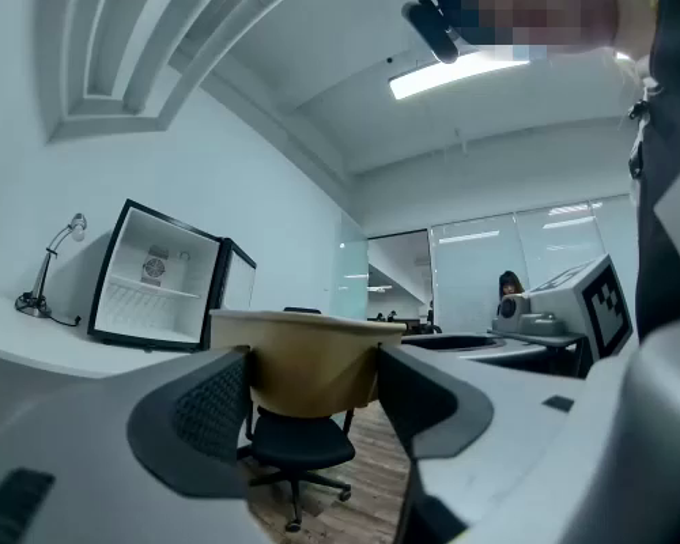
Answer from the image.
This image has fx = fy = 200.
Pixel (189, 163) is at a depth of 942 millimetres.
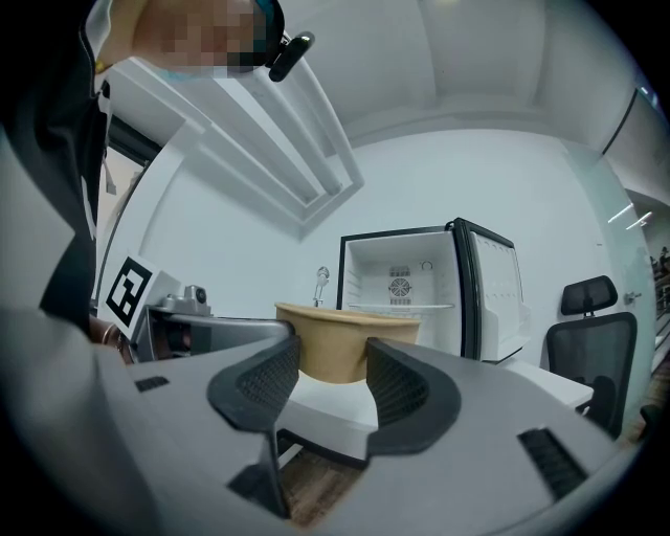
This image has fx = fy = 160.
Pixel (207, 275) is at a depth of 639 millimetres.
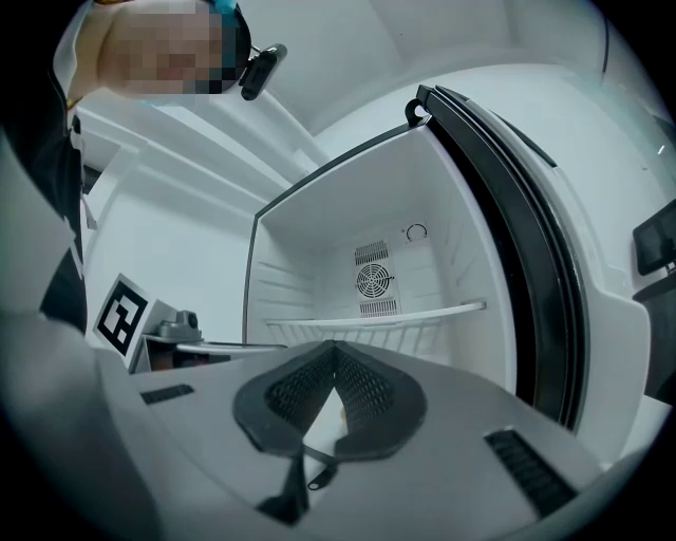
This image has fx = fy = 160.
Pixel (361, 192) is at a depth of 291 millimetres.
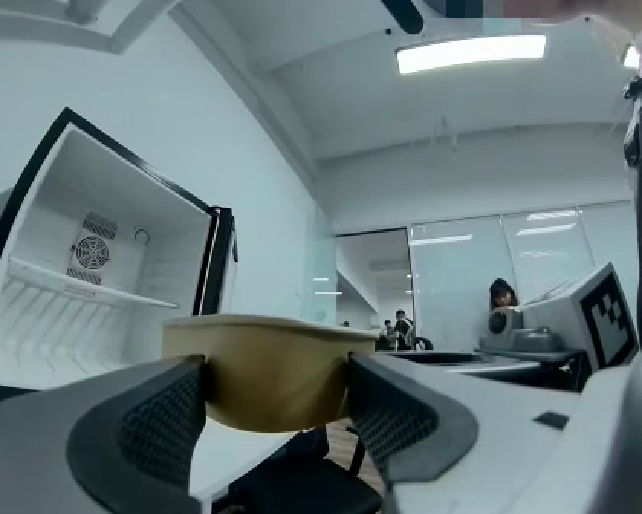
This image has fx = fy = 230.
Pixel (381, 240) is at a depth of 3107 millimetres.
